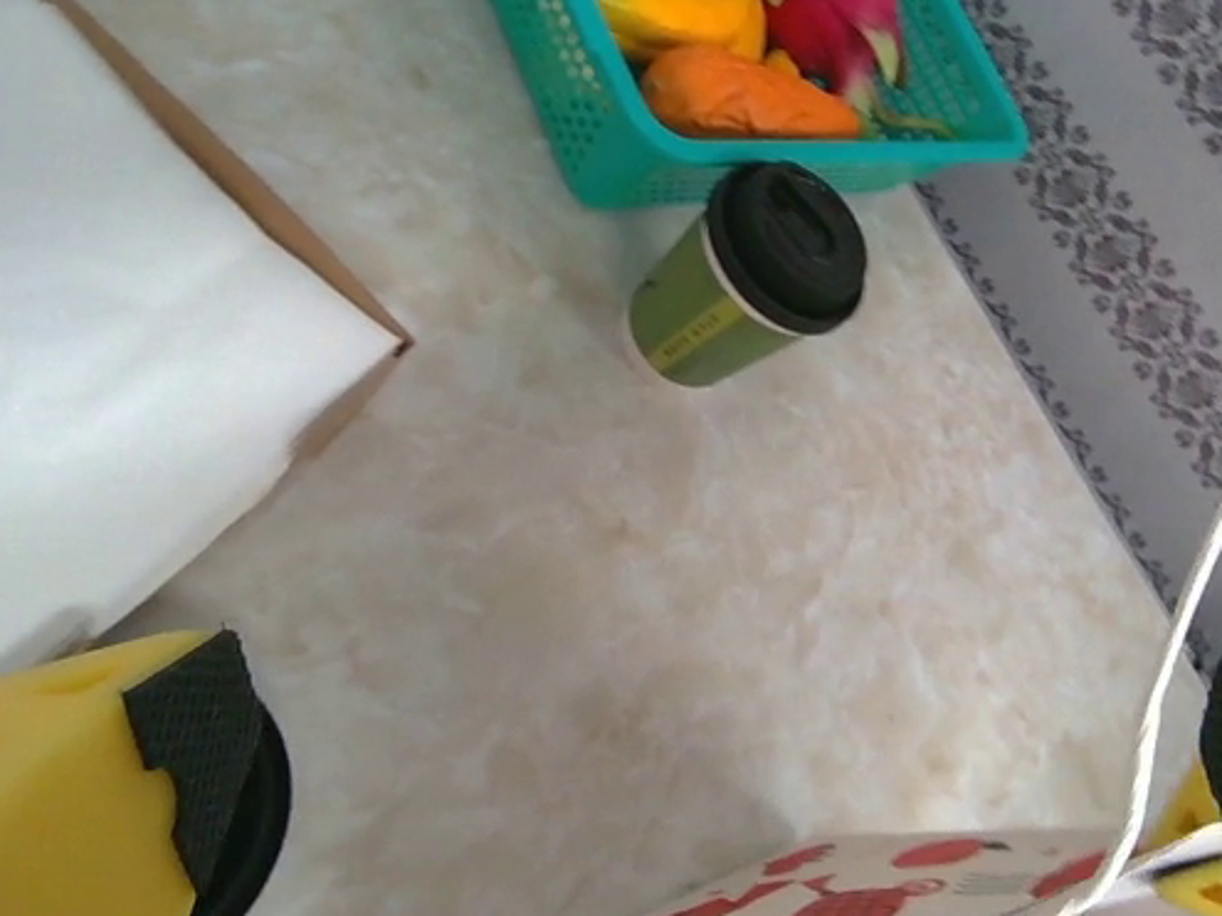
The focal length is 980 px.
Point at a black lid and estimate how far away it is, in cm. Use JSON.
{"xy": [783, 233], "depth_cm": 43.4}
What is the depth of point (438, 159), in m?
0.496
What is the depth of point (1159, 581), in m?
0.776
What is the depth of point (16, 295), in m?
0.317
